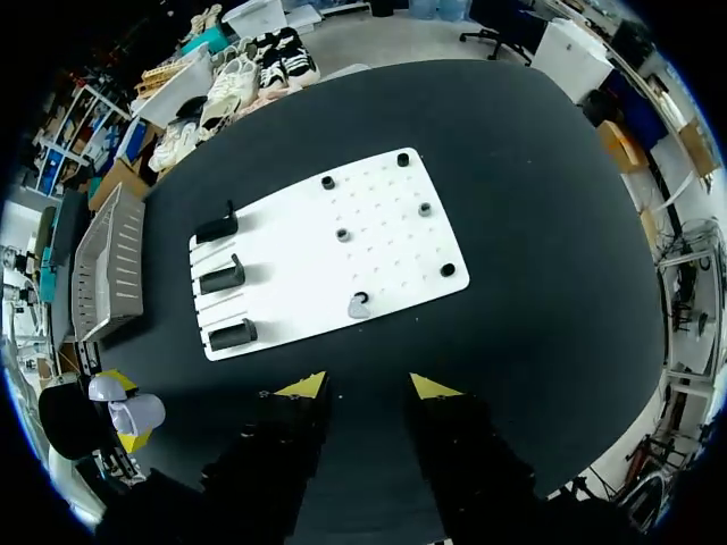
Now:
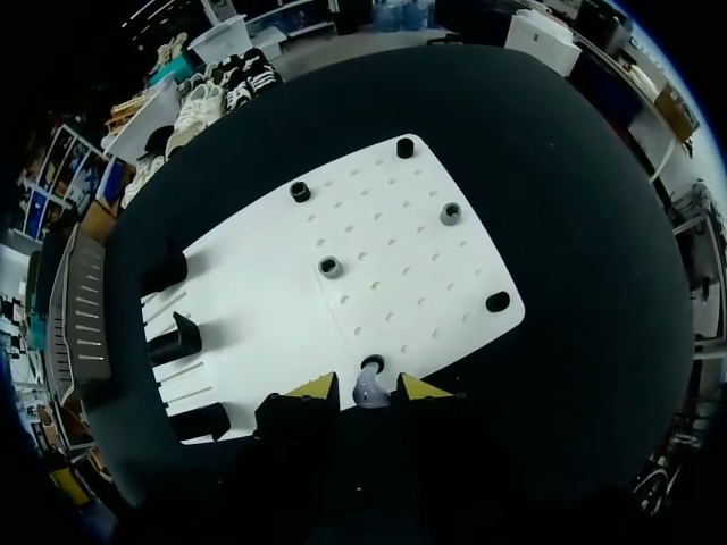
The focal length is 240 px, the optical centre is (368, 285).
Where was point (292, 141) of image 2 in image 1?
[323, 140]
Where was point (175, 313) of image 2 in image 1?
[233, 255]
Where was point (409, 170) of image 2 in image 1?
[403, 176]
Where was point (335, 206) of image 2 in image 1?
[350, 195]
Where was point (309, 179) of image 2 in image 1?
[335, 174]
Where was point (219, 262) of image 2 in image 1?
[263, 224]
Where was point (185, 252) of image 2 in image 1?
[237, 213]
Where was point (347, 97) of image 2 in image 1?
[368, 107]
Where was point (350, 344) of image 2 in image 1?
[349, 284]
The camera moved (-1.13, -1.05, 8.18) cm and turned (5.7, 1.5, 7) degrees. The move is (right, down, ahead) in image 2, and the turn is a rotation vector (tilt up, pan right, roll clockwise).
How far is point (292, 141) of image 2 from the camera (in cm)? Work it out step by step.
Same point in image 1: (323, 140)
Lens distortion: too large to triangulate
Depth by eye ≈ 18.0 cm
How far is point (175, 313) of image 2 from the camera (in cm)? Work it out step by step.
Same point in image 1: (233, 255)
Lens distortion: too large to triangulate
Depth by eye ≈ 11.1 cm
